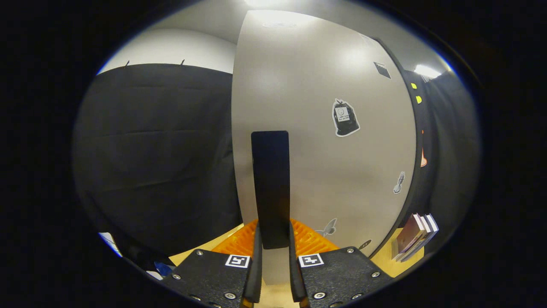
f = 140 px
When the point at x=221, y=160 and the point at x=257, y=167 are compared by camera distance, the farther is the point at x=221, y=160.
The straight-line distance between the point at x=216, y=214 and the point at x=220, y=165 is 492 millimetres.
From the lens, the point at x=215, y=149 is about 1087 millimetres away.
Along the depth axis, the point at x=220, y=165 lies beyond the point at x=189, y=150 by 205 millimetres.
As the crow flies, the point at x=215, y=152 to the point at x=189, y=150 is 229 millimetres.
